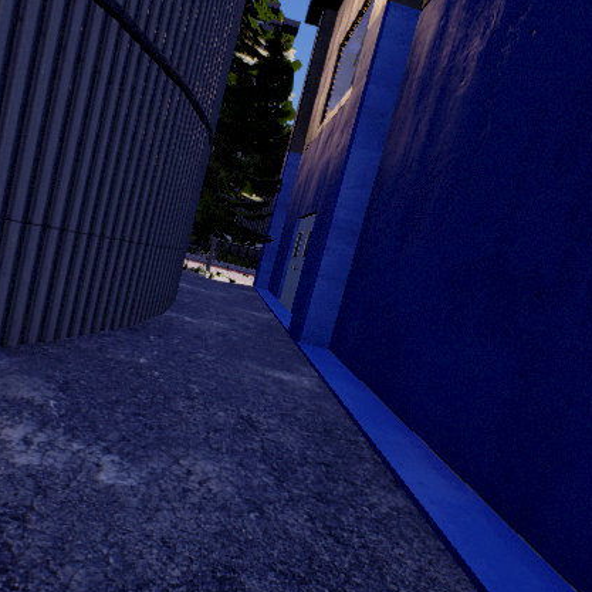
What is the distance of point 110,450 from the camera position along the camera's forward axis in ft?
7.36

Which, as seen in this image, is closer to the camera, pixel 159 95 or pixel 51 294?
pixel 51 294

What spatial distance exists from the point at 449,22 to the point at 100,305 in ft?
16.7

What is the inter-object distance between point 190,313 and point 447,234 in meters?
4.39

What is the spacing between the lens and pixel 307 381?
16.0ft

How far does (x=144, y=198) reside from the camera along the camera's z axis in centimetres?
473

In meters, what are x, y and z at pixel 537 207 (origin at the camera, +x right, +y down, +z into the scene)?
(1.53, -0.57, 3.15)

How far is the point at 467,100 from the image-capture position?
14.9ft

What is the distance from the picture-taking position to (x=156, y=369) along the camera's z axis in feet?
12.5

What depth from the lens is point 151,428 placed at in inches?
104

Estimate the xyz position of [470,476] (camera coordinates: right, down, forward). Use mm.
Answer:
(1111, 1176, 3088)

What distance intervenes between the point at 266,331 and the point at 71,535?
590 centimetres

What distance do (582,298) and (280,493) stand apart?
190 centimetres

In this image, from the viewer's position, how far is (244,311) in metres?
9.27

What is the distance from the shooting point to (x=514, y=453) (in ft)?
9.09

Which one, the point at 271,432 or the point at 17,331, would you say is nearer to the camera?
the point at 271,432

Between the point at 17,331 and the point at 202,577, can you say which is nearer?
the point at 202,577

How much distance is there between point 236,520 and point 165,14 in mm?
4439

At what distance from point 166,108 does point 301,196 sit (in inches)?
370

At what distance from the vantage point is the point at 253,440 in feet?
9.55

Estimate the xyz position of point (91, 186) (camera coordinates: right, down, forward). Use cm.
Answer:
(-180, -95, 379)

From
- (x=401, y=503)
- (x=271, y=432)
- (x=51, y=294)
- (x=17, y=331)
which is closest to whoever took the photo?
(x=401, y=503)

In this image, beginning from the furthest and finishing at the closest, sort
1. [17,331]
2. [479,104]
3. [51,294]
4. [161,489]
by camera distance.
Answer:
[479,104] > [51,294] > [17,331] > [161,489]
